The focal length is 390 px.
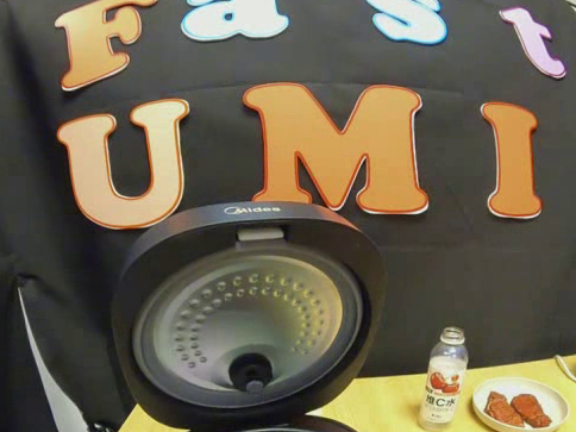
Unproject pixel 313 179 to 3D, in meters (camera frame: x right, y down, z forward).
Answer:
(0.050, -0.081, 0.729)

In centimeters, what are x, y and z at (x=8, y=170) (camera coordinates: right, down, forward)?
(-67.5, -17.5, 77.0)

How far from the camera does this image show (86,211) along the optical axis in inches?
30.27

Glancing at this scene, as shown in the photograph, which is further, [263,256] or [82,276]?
[82,276]

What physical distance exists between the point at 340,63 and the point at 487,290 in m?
0.606

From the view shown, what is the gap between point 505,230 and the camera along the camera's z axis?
73.6 centimetres

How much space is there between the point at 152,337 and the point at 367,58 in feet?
2.358

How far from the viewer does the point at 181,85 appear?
736 millimetres

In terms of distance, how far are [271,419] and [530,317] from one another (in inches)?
27.81

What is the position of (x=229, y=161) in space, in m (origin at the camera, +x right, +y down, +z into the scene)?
(-0.111, -0.124, 0.740)

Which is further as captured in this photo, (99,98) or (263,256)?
(99,98)

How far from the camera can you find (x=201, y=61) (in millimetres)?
734

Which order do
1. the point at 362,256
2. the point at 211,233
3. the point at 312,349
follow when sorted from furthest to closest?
1. the point at 312,349
2. the point at 362,256
3. the point at 211,233

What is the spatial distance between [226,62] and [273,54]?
9.5 centimetres

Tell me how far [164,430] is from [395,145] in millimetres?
732

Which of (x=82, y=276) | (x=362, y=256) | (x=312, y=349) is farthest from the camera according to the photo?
(x=82, y=276)

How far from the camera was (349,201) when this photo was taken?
2.402ft

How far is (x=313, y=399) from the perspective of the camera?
0.351 m

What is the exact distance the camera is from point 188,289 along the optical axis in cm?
26.8

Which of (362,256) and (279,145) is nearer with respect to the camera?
(362,256)

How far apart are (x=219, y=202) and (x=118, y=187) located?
0.229 metres

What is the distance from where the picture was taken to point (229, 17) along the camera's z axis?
2.404 feet

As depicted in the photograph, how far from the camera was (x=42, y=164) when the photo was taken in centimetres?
80.1
